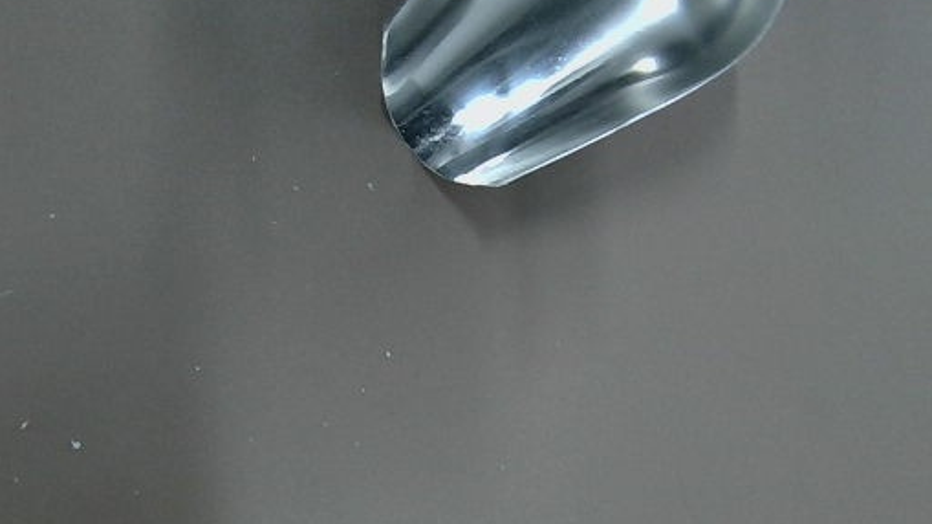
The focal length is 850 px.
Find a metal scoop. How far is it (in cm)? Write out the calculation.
Pixel: (592, 35)
Edges: (381, 50), (749, 50)
Size in pixels = 749 − 381 = 368 px
Physical size ≈ 12.7 cm
Distance = focal length × physical size ÷ size in pixels = 850 × 12.7 ÷ 368 = 29.3 cm
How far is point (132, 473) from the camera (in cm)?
31.3
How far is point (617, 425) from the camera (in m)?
0.329
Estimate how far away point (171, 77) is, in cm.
30.8
